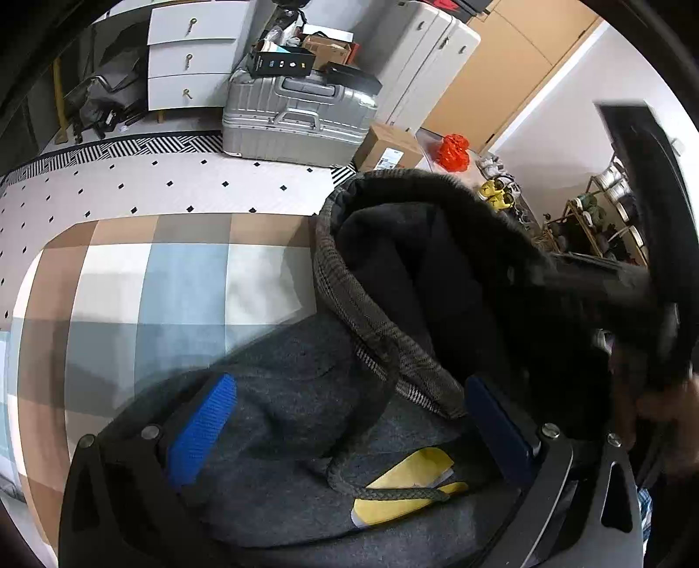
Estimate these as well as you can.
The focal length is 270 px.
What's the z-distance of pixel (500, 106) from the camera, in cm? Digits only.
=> 122.6
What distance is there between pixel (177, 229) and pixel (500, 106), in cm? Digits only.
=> 194.2
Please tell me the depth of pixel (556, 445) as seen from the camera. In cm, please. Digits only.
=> 5.0
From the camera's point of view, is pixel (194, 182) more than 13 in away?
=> yep
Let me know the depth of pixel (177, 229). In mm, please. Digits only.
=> 137
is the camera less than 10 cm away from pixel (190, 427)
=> yep
